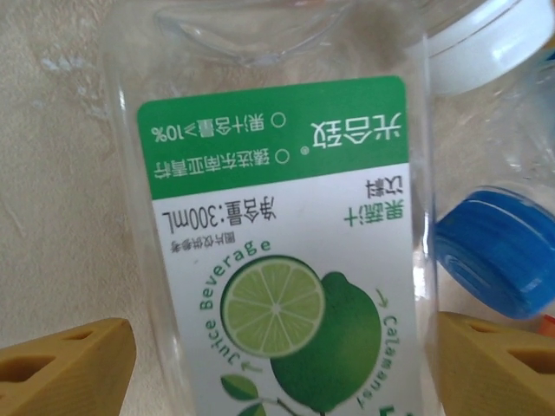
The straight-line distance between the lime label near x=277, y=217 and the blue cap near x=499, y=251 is 2.2 inches.
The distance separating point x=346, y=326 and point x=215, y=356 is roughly 1.1 inches.
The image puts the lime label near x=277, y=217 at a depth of 2.6 inches.
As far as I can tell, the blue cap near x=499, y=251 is 3.2 inches from the camera.
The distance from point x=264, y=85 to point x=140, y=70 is 1.4 inches.
